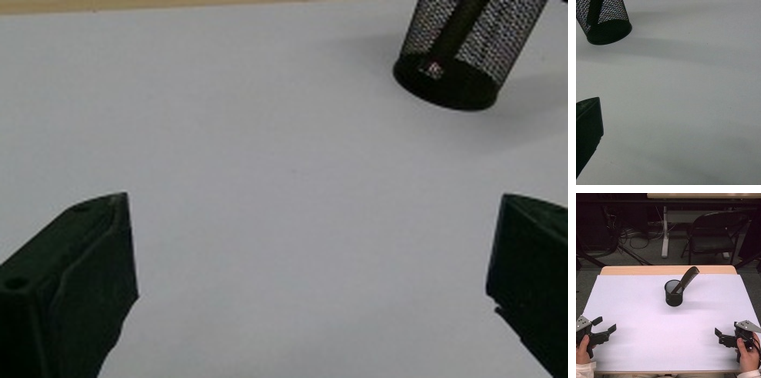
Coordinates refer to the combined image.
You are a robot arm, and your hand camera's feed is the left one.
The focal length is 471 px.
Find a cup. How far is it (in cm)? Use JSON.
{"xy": [471, 35], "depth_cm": 31.1}
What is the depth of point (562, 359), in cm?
8.3
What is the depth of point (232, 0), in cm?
48.4
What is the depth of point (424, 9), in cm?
32.7
